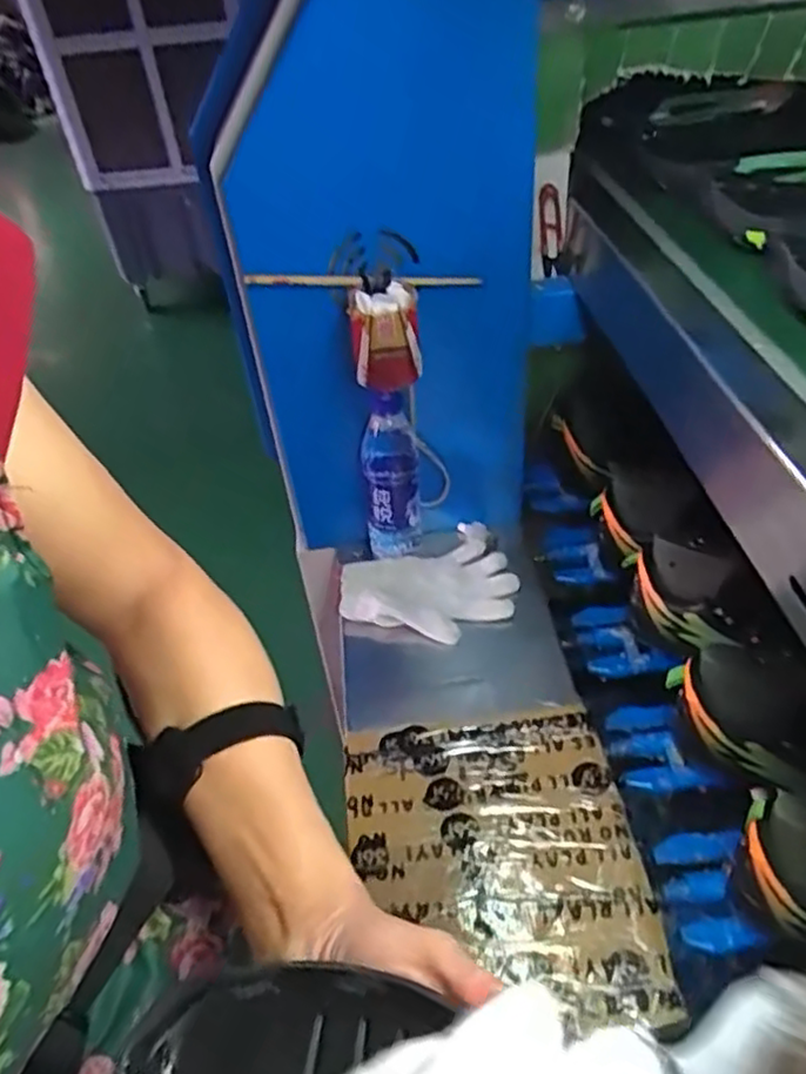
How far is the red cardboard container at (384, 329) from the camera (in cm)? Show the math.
Edge pixels: (391, 280), (401, 390)
True span ≈ 10.6 cm
Span in pixels = √((401 - 391)² + (390 - 280)²) = 110 px
Focal length ≈ 740 px
Distance = focal length · true span / span in pixels = 740 · 10.6 / 110 = 71.3 cm
